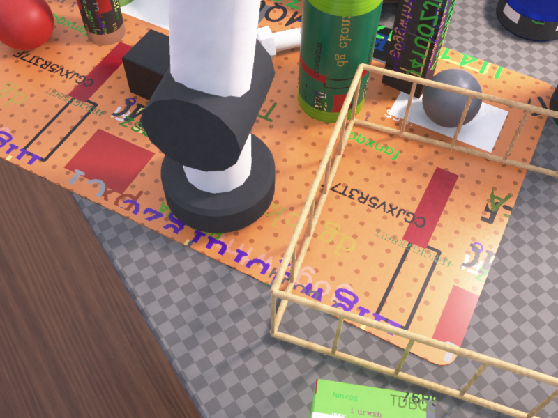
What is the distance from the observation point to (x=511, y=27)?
70.8 centimetres

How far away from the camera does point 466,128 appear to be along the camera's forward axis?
0.634m

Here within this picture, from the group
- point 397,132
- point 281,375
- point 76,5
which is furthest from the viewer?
point 76,5

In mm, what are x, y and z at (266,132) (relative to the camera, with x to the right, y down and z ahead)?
(-13, -75, 626)

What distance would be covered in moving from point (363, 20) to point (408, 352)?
275mm

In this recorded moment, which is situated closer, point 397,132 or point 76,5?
point 397,132

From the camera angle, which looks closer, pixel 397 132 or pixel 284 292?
pixel 284 292

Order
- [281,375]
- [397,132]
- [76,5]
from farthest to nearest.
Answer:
1. [76,5]
2. [397,132]
3. [281,375]

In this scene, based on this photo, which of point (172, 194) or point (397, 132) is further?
point (397, 132)

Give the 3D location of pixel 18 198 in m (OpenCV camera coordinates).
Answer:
(-0.631, -0.026, 1.538)

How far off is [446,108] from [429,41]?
0.065 m

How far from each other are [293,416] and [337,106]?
0.295 metres

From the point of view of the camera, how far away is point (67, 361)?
1312 millimetres

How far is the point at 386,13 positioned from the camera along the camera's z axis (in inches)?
28.85

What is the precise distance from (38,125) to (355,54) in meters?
0.316

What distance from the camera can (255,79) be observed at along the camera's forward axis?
1.551 ft

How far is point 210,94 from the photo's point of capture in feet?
1.448

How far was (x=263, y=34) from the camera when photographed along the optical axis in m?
0.660

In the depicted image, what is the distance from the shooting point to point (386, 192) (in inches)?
23.16

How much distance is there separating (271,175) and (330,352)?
0.526 ft

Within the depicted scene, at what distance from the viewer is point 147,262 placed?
1.786ft

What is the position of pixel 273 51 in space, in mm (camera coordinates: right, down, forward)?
(-6, -165, 664)

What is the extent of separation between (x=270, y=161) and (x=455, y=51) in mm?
277
